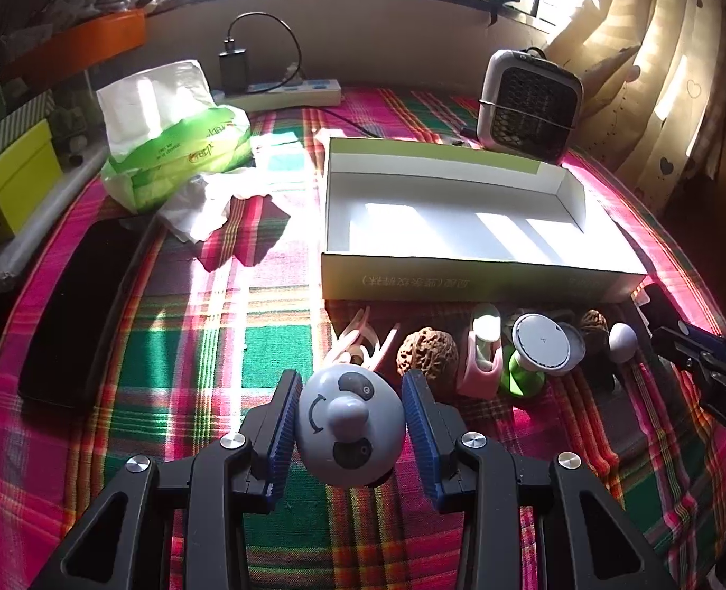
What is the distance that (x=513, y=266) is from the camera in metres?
0.165

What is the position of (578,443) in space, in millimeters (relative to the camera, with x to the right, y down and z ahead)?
(119, 81, 137)

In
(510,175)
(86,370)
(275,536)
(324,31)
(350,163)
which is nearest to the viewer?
(275,536)

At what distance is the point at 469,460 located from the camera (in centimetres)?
7.2

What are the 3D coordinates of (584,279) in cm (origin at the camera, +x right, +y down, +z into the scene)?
(14.9, -1.0, 18.2)

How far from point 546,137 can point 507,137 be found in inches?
1.93

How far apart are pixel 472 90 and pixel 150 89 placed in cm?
61.0

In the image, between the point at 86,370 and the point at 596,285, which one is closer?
the point at 86,370

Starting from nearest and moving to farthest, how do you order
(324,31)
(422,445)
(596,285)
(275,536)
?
(422,445)
(275,536)
(596,285)
(324,31)

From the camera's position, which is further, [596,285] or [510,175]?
[510,175]

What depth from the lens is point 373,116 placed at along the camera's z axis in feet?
1.277

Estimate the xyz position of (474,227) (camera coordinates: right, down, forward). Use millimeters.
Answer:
(87, -52, 240)

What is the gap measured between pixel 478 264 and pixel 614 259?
167 millimetres

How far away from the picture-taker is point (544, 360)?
13.3cm

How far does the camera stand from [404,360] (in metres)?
0.146

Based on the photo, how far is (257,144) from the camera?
31.2 centimetres

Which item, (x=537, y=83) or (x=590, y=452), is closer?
(x=590, y=452)

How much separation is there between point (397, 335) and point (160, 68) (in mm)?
290

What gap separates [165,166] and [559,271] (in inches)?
11.75

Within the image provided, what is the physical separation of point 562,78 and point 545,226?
0.608ft

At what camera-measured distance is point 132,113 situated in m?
0.186

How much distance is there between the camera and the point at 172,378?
14.6cm

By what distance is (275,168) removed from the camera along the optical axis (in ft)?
0.914
